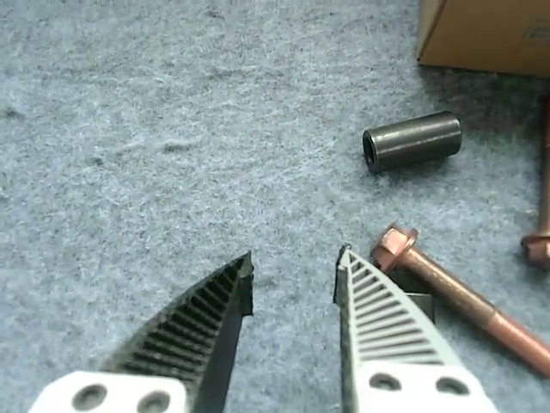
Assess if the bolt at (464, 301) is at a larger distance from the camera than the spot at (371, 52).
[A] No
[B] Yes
A
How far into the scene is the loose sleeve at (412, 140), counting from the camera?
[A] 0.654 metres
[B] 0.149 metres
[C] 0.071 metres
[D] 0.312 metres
B
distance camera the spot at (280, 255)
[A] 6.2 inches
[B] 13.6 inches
A
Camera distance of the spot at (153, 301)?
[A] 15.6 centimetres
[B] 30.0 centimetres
A
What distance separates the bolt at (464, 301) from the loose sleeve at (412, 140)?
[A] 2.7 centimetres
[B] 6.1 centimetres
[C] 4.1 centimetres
B
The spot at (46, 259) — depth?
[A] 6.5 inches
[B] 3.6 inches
A
